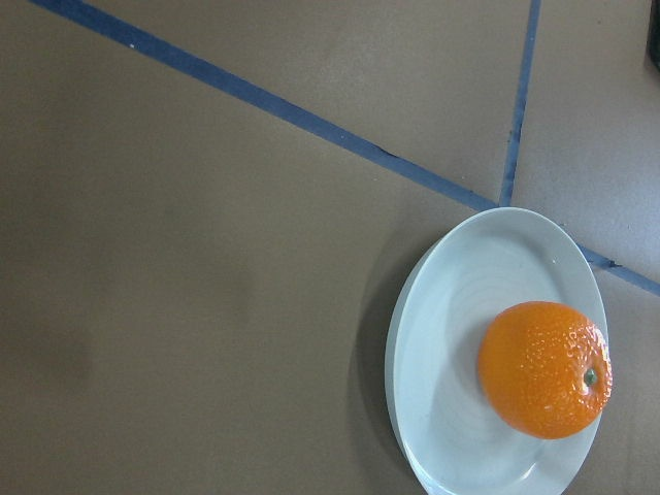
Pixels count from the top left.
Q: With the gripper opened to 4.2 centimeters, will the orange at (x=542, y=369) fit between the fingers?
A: No
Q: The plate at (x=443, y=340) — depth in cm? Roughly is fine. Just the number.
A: 28
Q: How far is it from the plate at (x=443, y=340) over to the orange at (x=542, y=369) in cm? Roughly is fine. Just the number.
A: 5
